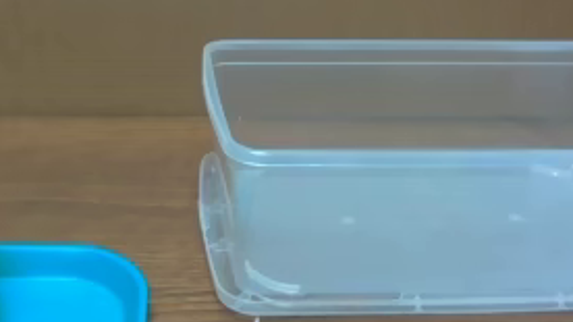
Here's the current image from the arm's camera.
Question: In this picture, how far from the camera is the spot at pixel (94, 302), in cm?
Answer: 38.0 centimeters

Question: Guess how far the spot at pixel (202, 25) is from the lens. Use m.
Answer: 0.597 meters

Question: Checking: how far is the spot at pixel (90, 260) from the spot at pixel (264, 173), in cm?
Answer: 12.7 centimeters

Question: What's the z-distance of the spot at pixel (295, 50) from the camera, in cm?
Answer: 49.1 centimeters

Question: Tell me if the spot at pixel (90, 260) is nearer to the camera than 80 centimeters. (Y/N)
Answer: Y

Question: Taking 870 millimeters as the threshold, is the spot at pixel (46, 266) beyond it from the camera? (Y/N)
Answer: N

